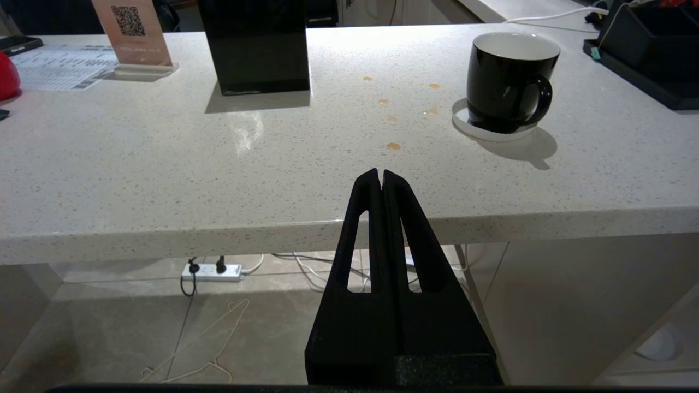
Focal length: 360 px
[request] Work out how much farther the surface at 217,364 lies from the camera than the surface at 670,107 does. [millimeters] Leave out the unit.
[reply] 633
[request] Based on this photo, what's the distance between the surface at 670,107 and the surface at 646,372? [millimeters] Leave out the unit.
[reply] 470
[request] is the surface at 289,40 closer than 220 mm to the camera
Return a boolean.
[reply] false
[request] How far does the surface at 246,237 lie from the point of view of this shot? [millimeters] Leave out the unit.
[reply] 332
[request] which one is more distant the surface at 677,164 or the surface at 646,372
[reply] surface at 646,372
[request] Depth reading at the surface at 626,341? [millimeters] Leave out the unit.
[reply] 552
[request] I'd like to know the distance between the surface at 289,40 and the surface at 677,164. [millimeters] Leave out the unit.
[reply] 494
